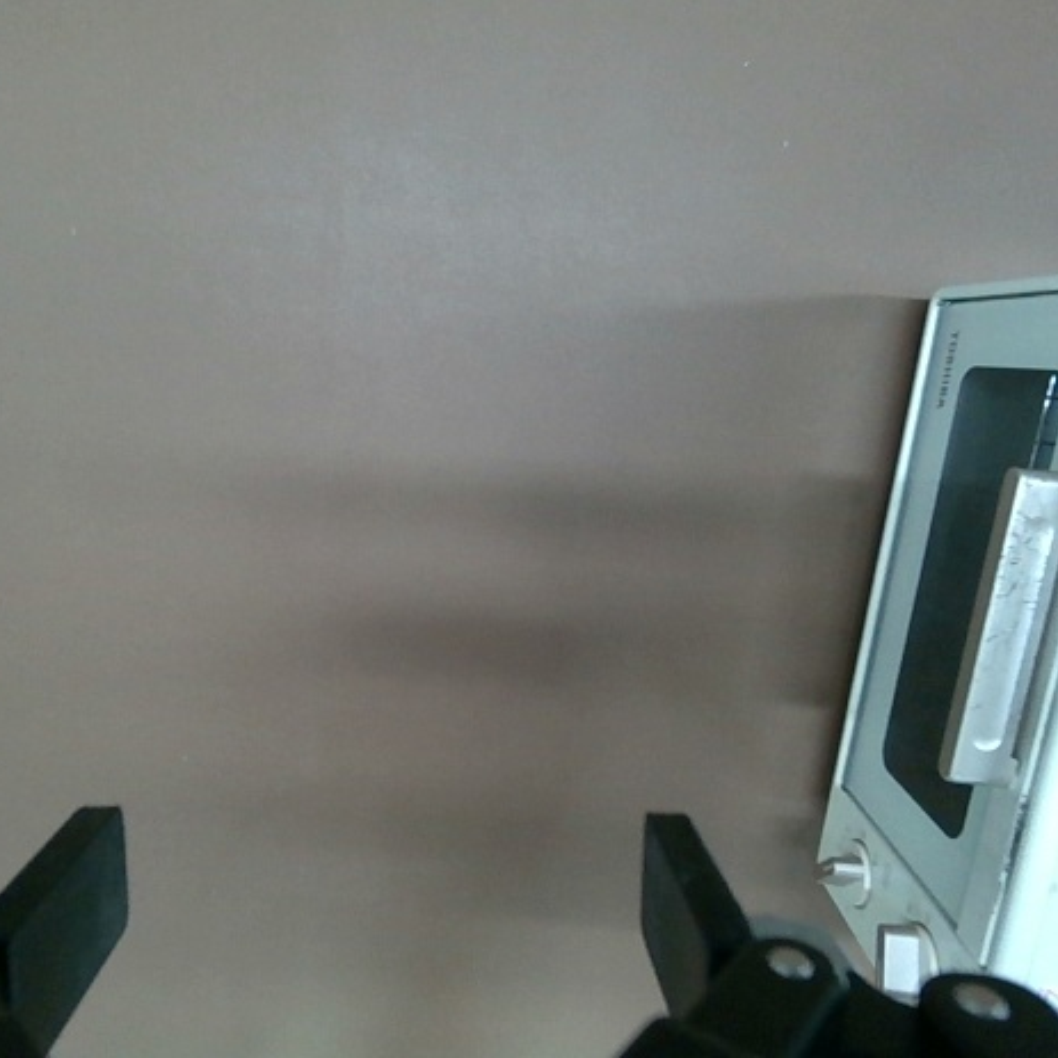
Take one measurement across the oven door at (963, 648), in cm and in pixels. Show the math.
Real span ≈ 28.6 cm
Opposite edges: (912, 872), (1046, 293)
Apparent span = √((1046 − 912)² + (872 − 293)²) = 594 px
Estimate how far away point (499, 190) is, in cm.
51.0
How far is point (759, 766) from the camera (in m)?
0.571
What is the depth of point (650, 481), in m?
0.538
